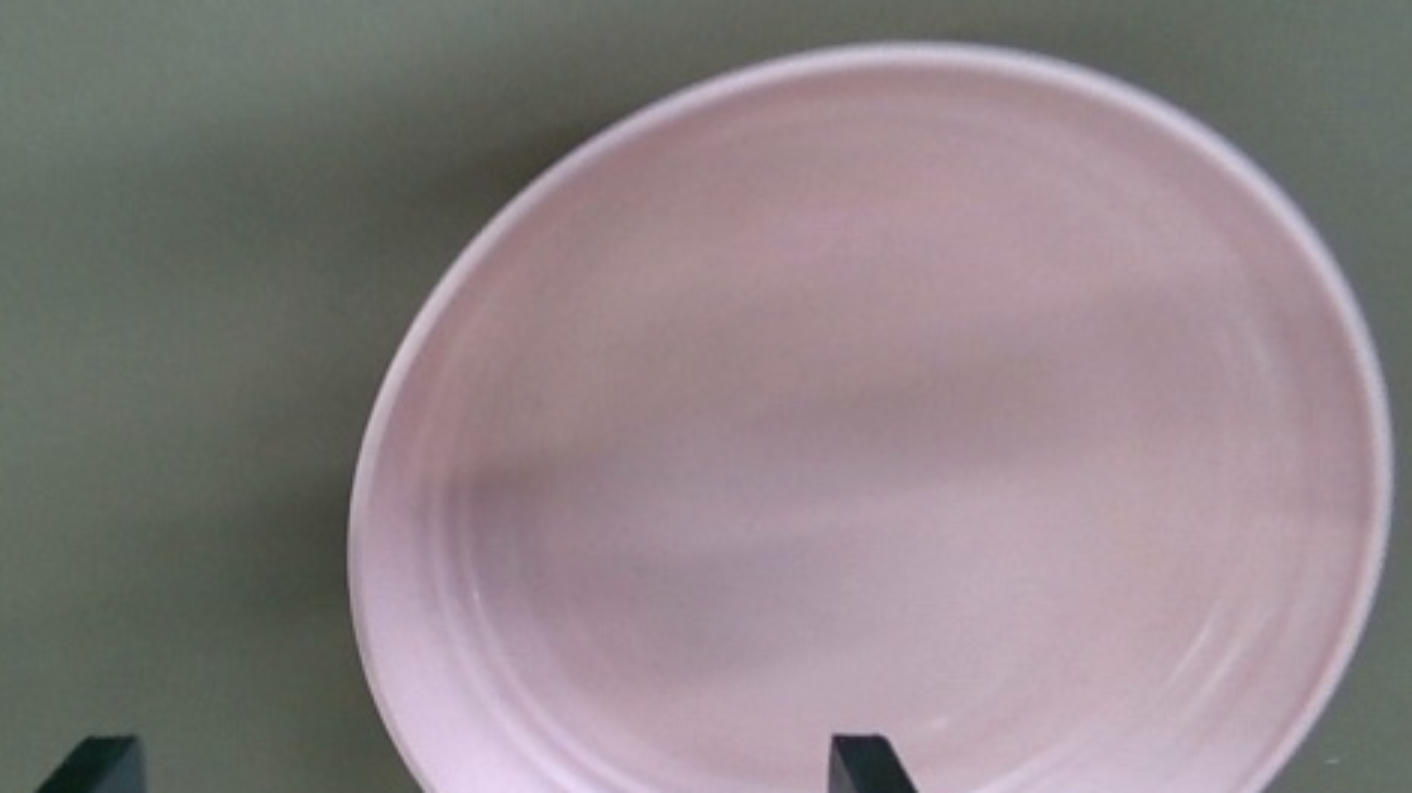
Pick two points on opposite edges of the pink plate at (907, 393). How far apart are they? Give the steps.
Actual size ≈ 19.6 cm
Edges: (359, 638), (1374, 370)
Size in pixels = √((1374 − 359)² + (638 − 370)²) = 1050 px
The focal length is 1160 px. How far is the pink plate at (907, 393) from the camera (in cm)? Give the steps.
Depth = focal length × actual size / size in pixels = 1160 × 19.6 / 1050 = 21.7 cm
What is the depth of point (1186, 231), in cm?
21.2
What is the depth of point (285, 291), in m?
0.23
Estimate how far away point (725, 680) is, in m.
0.26
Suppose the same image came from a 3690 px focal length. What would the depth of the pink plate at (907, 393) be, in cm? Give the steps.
Depth = focal length × actual size / size in pixels = 3690 × 19.6 / 1050 = 68.9 cm
